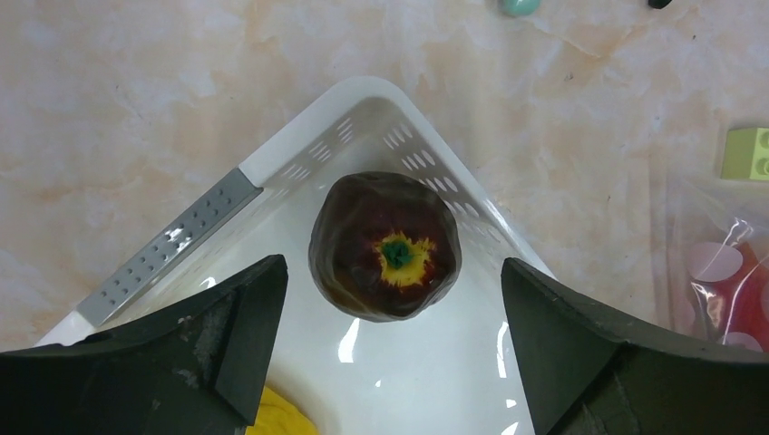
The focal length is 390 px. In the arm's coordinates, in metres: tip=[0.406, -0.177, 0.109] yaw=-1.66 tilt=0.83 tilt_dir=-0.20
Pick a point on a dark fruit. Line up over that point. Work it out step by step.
Dark fruit: pixel (385, 246)
Where the gripper would land: (390, 268)
Offset right in the picture ≈ -0.002 m
Offset up in the picture ≈ 0.008 m
Picture right, in the arm's axes = (cos(yaw), sin(yaw)) = (cos(-1.66), sin(-1.66)) = (-0.089, -0.996)
Picture up, in the arm's axes = (-sin(yaw), cos(yaw)) = (0.996, -0.089)
Move = offset right × picture right + offset up × picture up = -0.002 × (-0.089, -0.996) + 0.008 × (0.996, -0.089) = (0.008, 0.001) m
New position = tip + move = (0.406, -0.177) + (0.008, 0.001) = (0.414, -0.176) m
Distance to move = √(0.008² + 0.001²) = 0.008 m
Already lined up (within 0.02 m)? 0.008 < 0.02, so yes
